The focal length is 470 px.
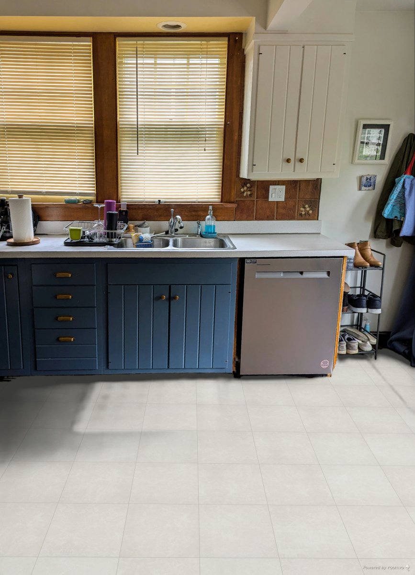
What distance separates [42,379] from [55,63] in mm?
2202

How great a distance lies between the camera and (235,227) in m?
3.56

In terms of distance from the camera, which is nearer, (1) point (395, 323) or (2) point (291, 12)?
(2) point (291, 12)

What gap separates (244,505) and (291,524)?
213mm

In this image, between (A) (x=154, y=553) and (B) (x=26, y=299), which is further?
(B) (x=26, y=299)

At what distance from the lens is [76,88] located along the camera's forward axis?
132 inches

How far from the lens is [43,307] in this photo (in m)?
2.98

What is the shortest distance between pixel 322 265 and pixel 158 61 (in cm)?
186

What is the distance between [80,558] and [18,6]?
10.2 ft

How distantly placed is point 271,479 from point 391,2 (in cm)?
311

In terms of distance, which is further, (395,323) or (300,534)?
(395,323)

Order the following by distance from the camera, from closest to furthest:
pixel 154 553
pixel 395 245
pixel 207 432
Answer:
pixel 154 553 → pixel 207 432 → pixel 395 245

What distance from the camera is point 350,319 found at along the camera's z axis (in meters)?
3.85

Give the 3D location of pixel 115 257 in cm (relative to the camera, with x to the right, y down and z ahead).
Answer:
(-57, -19, 291)

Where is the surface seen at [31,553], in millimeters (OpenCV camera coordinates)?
(-666, 1005, 1763)

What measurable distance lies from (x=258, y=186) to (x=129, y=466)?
2.19 meters

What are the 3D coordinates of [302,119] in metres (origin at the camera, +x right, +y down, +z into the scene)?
(0.64, -1.13, 3.12)

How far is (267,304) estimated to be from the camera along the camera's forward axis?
3041 mm

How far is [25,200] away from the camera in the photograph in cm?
297

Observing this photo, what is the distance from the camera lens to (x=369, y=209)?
365 centimetres

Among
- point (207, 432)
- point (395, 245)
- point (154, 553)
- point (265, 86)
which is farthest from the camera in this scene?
point (395, 245)

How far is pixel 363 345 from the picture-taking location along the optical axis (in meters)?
3.54

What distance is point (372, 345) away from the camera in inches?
146
